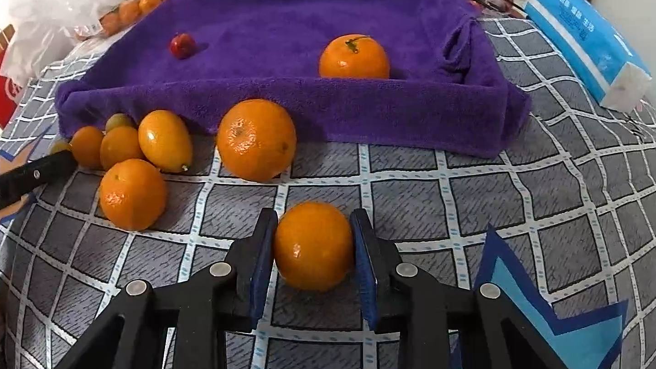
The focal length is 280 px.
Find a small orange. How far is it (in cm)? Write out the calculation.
Position in the image: (256, 136)
Endpoints: (248, 180), (264, 100)
Apparent size = sqrt((264 - 248)^2 + (180 - 100)^2) = 82 px
Actual size ≈ 4.0 cm
Depth = focal length * actual size / apparent size = 280 * 4.0 / 82 = 13.7 cm
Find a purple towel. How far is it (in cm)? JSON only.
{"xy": [261, 35], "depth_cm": 24.6}
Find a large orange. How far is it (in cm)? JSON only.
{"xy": [314, 241], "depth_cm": 9.5}
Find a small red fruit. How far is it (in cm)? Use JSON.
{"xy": [182, 48], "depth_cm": 22.9}
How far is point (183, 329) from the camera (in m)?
0.051
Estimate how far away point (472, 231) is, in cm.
11.2
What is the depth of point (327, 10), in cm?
26.8
